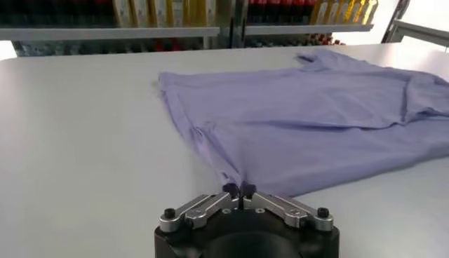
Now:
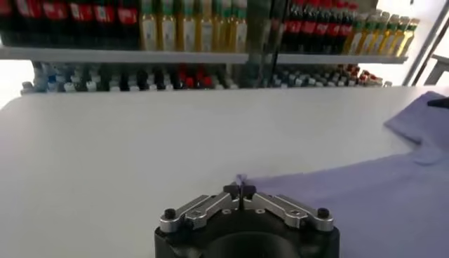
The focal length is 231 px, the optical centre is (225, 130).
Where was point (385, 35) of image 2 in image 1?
[350, 3]
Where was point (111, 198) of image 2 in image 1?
[83, 117]
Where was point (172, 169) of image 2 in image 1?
[129, 100]
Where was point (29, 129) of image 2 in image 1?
[18, 80]
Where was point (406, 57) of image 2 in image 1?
[372, 25]
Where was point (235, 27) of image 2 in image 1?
[204, 1]
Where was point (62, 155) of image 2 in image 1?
[45, 95]
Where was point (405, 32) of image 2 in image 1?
[370, 0]
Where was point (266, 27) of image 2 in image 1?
[233, 0]
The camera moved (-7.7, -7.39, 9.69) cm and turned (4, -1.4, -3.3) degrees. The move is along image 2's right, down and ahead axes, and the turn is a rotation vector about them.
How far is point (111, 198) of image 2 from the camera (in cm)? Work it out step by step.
Match in image 1: (83, 117)
Lens distortion: small
With the camera's turn undone = (83, 117) rotated by (-4, 1.4, 3.3) degrees = (92, 125)
Disparity in y = 125 - 198 = -73 px
Pixels from centre = 125 - 130 = -5 px
Depth = (focal length * move down - pixels from centre * move ahead) / disparity = (231 * (-7.39) - (-5) * 9.69) / (-73) = (-1707.09 - (-48.45)) / (-73) = -1658.64 / (-73) = 22.7 cm
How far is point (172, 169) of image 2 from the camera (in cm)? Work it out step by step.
Match in image 1: (129, 100)
Lens distortion: small
With the camera's turn undone = (129, 100) rotated by (-4, 1.4, 3.3) degrees = (138, 111)
Disparity in y = 111 - 169 = -58 px
Pixels from centre = 111 - 130 = -19 px
Depth = (focal length * move down - pixels from centre * move ahead) / disparity = (231 * (-7.39) - (-19) * 9.69) / (-58) = (-1707.09 - (-184.11)) / (-58) = -1522.98 / (-58) = 26.3 cm
